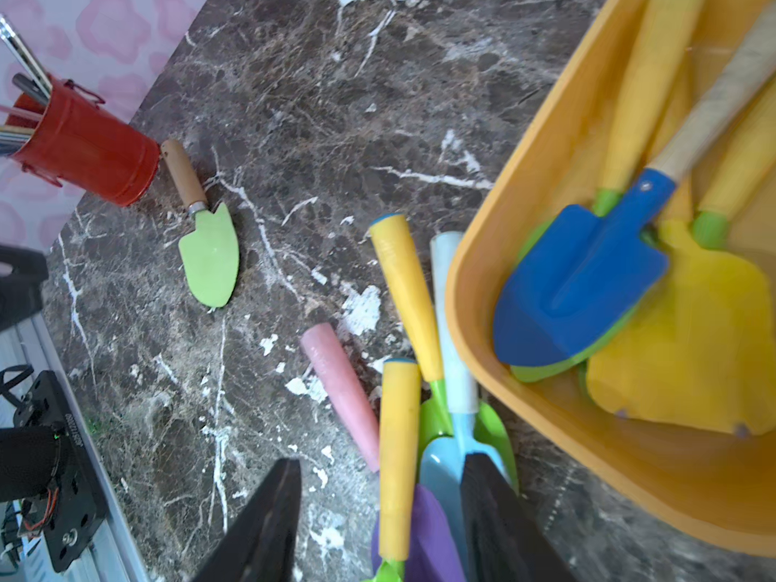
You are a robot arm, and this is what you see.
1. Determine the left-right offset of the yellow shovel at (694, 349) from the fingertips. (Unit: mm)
149 mm to the right
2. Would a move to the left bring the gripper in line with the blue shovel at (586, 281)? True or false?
False
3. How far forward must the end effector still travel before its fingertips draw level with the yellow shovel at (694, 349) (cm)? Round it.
8 cm
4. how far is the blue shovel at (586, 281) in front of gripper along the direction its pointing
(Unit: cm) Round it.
12 cm
